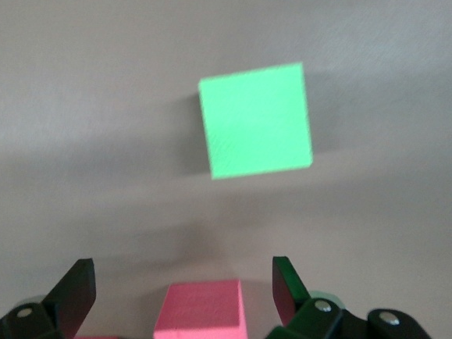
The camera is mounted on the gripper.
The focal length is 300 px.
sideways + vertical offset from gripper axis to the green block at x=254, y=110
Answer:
4.1 cm right, 8.2 cm up
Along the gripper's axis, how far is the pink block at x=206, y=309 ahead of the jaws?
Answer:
5.3 cm
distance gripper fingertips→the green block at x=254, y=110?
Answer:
9.5 cm
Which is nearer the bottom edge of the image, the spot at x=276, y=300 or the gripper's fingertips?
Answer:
The spot at x=276, y=300
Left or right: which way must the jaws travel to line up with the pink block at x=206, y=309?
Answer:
Right
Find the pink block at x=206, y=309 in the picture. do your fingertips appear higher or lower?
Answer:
Higher
